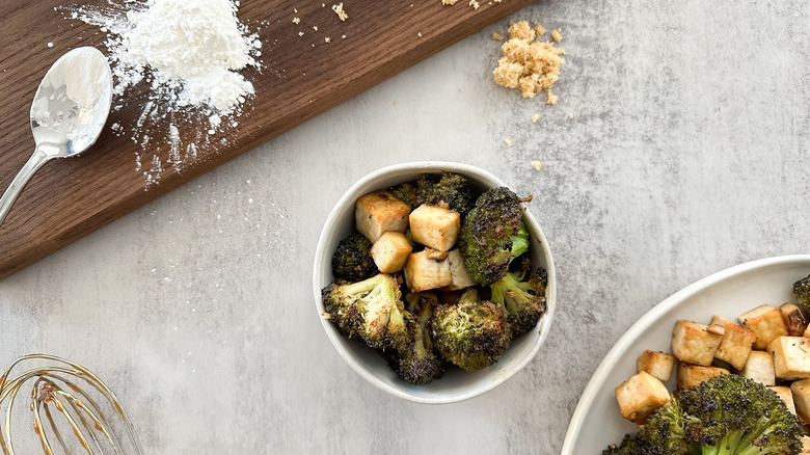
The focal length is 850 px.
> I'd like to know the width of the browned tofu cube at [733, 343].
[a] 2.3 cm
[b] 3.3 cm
[a]
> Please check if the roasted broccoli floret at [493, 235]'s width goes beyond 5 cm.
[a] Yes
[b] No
[b]
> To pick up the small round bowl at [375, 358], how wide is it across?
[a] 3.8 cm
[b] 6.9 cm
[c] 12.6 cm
[c]
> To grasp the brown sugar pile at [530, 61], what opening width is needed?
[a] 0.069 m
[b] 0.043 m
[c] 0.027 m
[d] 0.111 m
[b]
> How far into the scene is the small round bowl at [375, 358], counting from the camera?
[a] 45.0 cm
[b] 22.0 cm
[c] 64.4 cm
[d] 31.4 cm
[a]
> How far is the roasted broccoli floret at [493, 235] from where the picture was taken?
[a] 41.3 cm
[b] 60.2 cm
[a]
